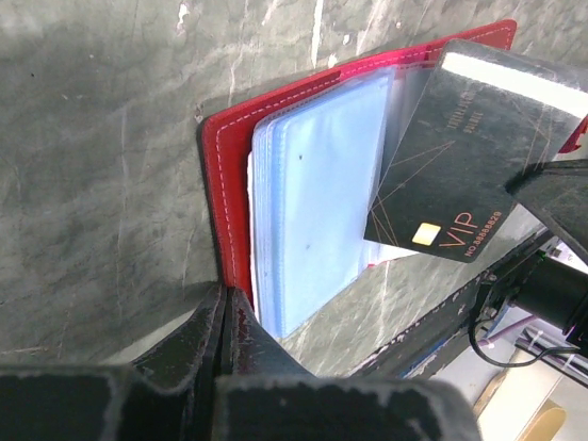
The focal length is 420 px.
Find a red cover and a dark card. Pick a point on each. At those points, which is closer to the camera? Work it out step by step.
Red cover: pixel (229, 129), depth ≈ 11.8 cm
Dark card: pixel (496, 113), depth ≈ 14.6 cm
Comparison: 11.8 < 14.6
Closer to the camera: red cover
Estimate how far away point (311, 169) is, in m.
0.135
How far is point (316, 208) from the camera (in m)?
0.147
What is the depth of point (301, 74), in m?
0.133
